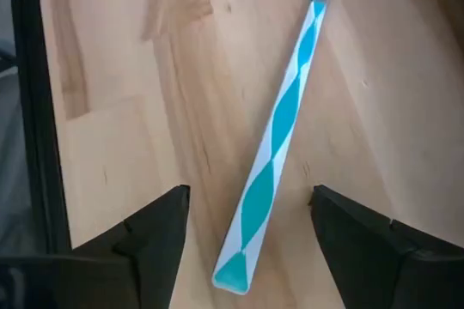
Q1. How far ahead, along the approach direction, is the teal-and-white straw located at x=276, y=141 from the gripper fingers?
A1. Estimated 0.9 cm.

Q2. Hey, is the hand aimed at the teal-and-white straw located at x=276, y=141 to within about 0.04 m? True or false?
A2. true

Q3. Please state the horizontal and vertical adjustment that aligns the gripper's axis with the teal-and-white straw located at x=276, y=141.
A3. It's 0.8 cm right and 2.1 cm up in the gripper's frame.

